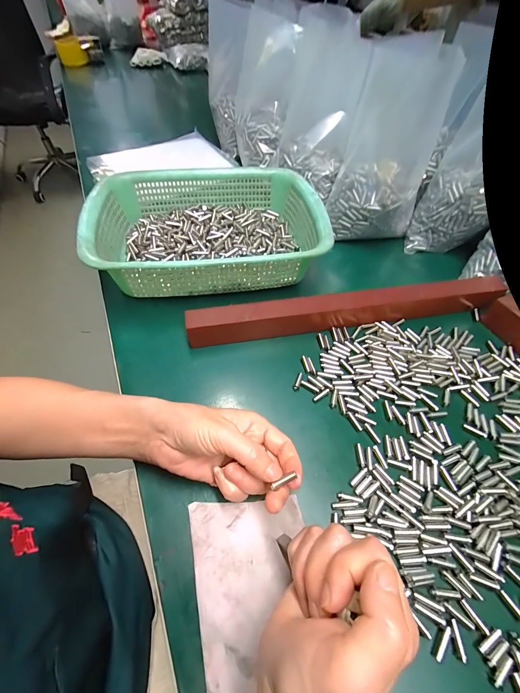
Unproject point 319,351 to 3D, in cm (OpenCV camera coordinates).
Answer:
(6.9, 0.6, 33.3)

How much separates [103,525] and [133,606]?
0.09m

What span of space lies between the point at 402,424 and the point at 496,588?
0.13 metres

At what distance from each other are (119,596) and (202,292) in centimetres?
33.5

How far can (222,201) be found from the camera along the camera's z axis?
46.5cm

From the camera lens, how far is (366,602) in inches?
4.98

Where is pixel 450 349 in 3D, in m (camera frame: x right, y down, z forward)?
(0.226, 0.003, 0.338)

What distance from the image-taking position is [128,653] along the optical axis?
0.854ft

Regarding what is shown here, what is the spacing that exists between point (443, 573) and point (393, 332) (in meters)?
0.23

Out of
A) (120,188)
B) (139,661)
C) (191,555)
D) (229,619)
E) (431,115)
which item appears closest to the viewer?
(229,619)

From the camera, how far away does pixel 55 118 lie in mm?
1577

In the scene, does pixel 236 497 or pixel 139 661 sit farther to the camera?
pixel 139 661

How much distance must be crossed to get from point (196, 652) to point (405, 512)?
0.18 m

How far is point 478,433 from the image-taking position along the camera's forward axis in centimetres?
28.0

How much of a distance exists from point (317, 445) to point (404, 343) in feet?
0.55

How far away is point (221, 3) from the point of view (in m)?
0.49

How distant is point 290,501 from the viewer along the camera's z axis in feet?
0.79

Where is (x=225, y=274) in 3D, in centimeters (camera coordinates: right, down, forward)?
(-4.1, -8.6, 34.4)

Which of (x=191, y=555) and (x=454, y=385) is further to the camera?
(x=454, y=385)

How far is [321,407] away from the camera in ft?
0.97

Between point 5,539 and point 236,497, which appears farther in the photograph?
point 236,497

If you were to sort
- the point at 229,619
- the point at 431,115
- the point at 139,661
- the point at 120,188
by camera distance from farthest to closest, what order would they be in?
the point at 120,188
the point at 431,115
the point at 139,661
the point at 229,619

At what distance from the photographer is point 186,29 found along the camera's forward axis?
0.99m
